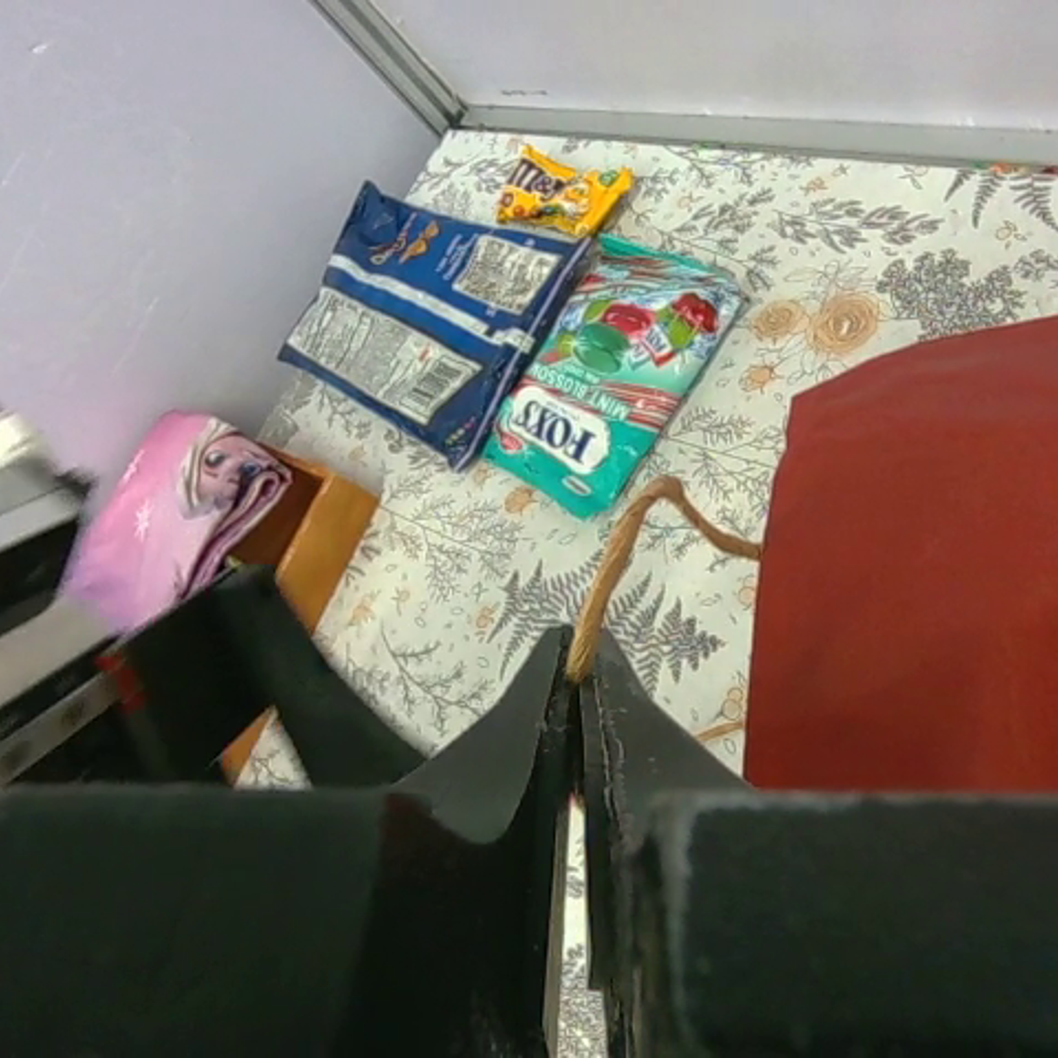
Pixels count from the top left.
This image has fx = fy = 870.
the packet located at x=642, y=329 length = 17.4 cm.
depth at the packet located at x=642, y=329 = 52.7 cm.
